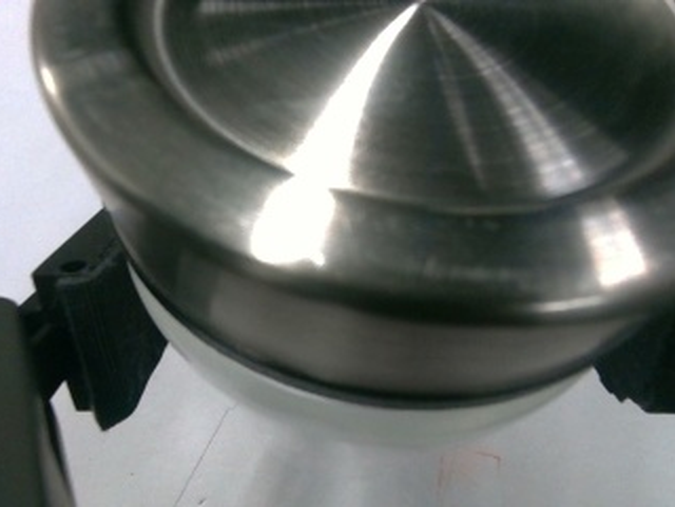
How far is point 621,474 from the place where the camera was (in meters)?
0.182

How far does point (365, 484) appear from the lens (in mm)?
176

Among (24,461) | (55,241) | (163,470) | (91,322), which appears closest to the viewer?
(24,461)

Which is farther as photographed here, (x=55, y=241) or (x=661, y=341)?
(x=55, y=241)

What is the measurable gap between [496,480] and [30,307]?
17.3 centimetres

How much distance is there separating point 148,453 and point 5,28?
1.043ft

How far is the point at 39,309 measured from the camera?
75 millimetres

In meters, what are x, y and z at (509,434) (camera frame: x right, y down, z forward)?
(0.071, 0.074, 0.188)

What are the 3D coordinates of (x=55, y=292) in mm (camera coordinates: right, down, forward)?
(-45, 6, 73)

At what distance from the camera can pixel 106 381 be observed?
79 millimetres

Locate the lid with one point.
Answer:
(414, 117)

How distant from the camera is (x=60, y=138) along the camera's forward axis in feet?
0.864

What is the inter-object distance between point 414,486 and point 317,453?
4.0cm

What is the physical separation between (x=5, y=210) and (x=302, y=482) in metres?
0.205

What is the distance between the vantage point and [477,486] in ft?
0.581

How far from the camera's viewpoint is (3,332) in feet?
0.213

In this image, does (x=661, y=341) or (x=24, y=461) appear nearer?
(x=24, y=461)

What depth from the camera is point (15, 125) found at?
26.7 cm
